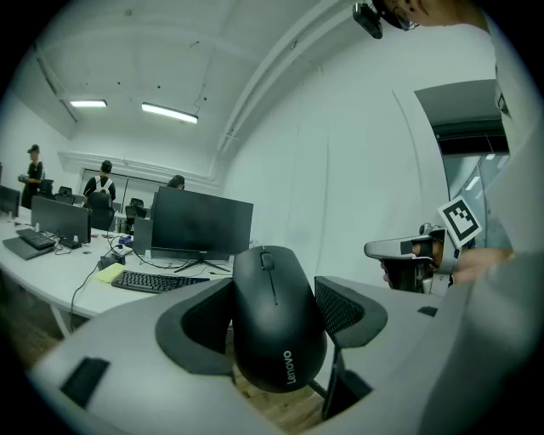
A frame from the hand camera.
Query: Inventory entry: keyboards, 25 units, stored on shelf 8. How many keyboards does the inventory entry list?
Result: The entry lists 25 units of keyboards.
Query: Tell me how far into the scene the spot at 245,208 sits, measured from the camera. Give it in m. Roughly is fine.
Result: approximately 0.86 m
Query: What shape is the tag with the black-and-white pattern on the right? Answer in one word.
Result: Square
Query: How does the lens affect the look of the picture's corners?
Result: dark, rounded corners
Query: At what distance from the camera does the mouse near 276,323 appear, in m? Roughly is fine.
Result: approximately 0.07 m
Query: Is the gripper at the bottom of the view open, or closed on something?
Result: closed on a mouse
